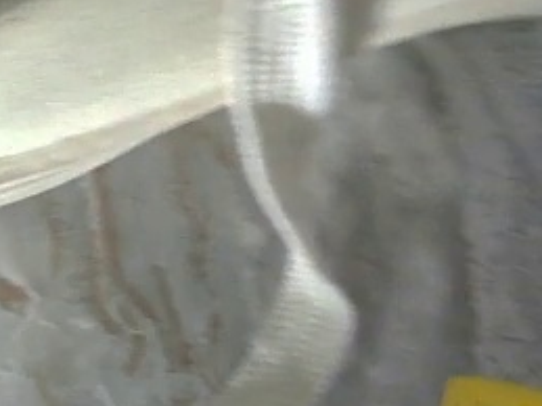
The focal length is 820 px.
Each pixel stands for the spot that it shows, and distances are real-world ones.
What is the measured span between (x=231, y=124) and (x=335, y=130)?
0.86 inches

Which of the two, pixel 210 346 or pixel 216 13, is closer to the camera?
pixel 216 13

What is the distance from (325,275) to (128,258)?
0.041 m

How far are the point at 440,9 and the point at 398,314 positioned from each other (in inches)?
2.77

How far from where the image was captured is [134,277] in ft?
0.557

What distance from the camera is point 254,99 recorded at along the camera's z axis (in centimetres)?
12.2

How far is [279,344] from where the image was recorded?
17.4cm

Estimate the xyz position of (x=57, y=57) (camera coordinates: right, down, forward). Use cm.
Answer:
(-2.7, -1.8, 10.1)

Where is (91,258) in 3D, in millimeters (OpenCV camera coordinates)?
(-37, 11, 169)

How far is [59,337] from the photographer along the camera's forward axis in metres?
0.169

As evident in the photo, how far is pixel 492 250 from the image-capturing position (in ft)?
0.583

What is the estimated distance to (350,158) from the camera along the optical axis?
173mm

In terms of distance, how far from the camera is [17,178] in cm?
13.2

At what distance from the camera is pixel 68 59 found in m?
0.102

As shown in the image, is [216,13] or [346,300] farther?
[346,300]

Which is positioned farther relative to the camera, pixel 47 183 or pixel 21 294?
pixel 21 294

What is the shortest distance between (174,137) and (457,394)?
0.091m
